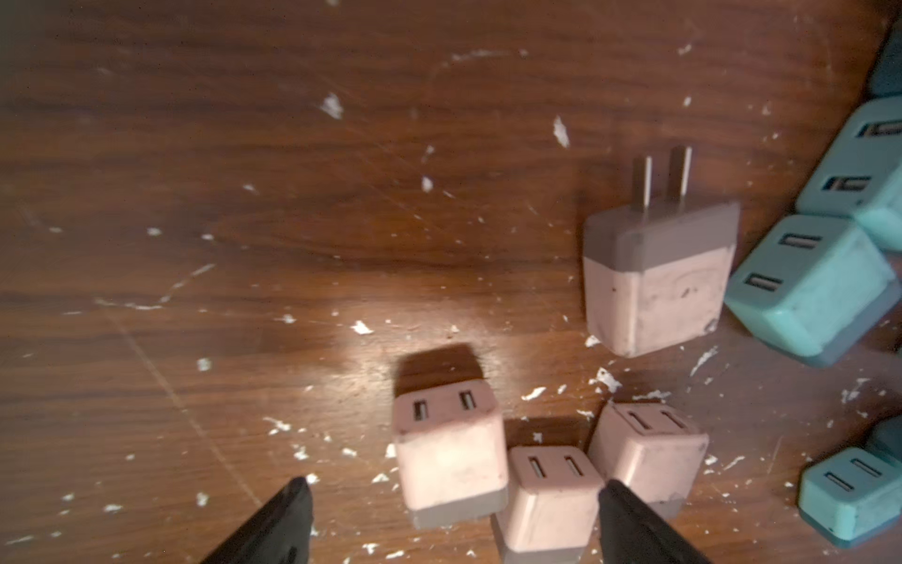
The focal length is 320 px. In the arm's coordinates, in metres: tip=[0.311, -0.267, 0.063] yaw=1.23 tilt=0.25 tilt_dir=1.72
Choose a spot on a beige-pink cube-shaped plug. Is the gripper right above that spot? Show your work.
Beige-pink cube-shaped plug: pixel (446, 421)
Going straight down, the gripper lands at: (439, 424)
Gap right in the image ≈ 0.003 m
Gap up in the image ≈ 0.000 m
Image right, in the arm's axes = (cos(yaw), sin(yaw)) = (cos(1.23), sin(1.23)) = (0.334, 0.942)
Image up, in the arm's axes = (-sin(yaw), cos(yaw)) = (-0.942, 0.334)
Move = gap right × image right + gap up × image up = 0.003 × (0.334, 0.942) + 0.000 × (-0.942, 0.334) = (0.001, 0.003) m
New position = tip + move = (0.311, -0.267) + (0.001, 0.003) = (0.312, -0.264) m
Distance to move = √(0.001² + 0.003²) = 0.003 m
Lined up (within 0.02 m)? 0.003 < 0.02, so yes
